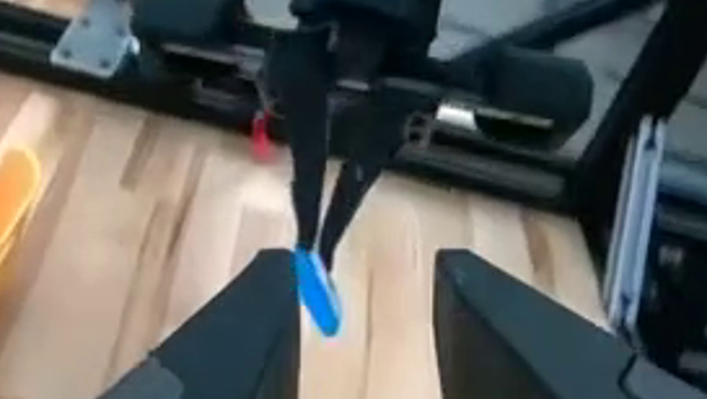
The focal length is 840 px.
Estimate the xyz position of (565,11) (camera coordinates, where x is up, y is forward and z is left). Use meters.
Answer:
(0.135, 0.602, -0.150)

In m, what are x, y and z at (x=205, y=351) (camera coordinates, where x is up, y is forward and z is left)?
(-0.014, 0.076, 0.013)

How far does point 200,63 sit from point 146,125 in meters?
0.281

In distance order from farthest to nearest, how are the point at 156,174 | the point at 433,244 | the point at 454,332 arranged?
the point at 433,244
the point at 156,174
the point at 454,332

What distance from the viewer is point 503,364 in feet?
0.270

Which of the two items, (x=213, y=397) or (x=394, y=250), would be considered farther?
(x=394, y=250)

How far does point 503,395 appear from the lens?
0.273 feet

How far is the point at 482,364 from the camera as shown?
0.290 feet

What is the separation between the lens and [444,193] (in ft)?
2.256

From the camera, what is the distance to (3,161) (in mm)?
457

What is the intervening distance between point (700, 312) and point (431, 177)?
0.885ft

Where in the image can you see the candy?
(317, 299)

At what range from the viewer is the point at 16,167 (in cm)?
45.2

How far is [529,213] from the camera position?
0.701 meters

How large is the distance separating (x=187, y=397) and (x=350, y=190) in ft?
0.897

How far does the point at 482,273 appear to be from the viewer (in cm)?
9.8

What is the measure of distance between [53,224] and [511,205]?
0.366 meters
